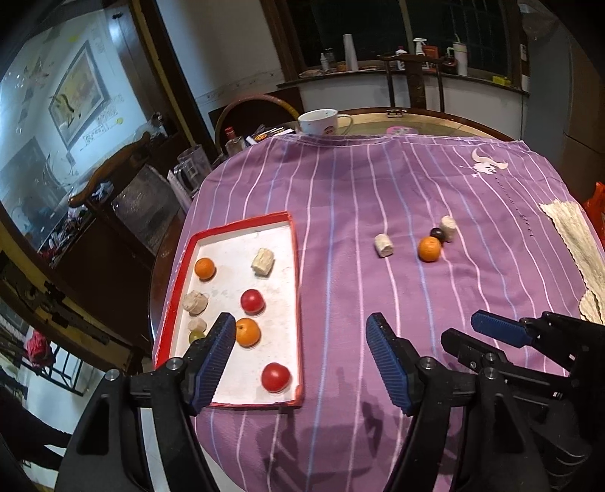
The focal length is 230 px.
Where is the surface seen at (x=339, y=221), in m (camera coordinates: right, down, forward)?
(0.062, -0.055, 0.380)

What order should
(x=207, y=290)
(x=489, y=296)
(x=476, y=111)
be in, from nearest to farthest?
1. (x=489, y=296)
2. (x=207, y=290)
3. (x=476, y=111)

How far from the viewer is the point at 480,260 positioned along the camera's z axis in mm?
268

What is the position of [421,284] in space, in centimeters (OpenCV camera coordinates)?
(15.8, 4.0, 27.7)

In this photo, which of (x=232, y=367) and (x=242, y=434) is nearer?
(x=242, y=434)

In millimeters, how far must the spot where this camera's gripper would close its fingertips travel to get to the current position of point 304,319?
164

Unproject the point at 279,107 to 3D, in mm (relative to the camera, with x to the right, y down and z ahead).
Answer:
(-166, -1109, 1494)

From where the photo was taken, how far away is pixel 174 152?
4.205ft

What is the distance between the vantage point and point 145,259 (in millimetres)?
666

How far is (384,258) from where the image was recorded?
0.320 meters

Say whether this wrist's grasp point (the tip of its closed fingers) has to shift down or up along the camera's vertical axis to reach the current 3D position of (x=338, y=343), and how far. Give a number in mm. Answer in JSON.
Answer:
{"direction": "down", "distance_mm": 69}

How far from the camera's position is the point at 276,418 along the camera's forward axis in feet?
0.699

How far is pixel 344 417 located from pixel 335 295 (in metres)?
0.155

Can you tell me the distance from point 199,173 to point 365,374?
63.9 cm

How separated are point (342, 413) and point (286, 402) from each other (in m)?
0.061

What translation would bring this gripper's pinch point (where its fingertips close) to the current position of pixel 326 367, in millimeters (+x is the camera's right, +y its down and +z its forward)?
(29, 93, 110)

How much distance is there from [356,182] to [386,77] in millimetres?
1355

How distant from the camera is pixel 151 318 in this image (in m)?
0.392

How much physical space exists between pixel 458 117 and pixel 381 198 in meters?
0.801

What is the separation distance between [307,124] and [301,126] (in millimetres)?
28

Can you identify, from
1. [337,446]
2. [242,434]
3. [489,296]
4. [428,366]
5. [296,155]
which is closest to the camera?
[428,366]

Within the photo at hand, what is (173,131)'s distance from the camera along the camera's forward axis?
50.00 inches

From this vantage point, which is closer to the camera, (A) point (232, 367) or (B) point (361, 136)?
(A) point (232, 367)

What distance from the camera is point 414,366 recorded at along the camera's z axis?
0.227 feet

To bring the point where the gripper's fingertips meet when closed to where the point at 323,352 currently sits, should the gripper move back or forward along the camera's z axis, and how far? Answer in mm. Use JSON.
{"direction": "forward", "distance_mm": 123}

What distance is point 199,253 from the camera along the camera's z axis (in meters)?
0.424

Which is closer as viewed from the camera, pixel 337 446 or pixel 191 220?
pixel 337 446
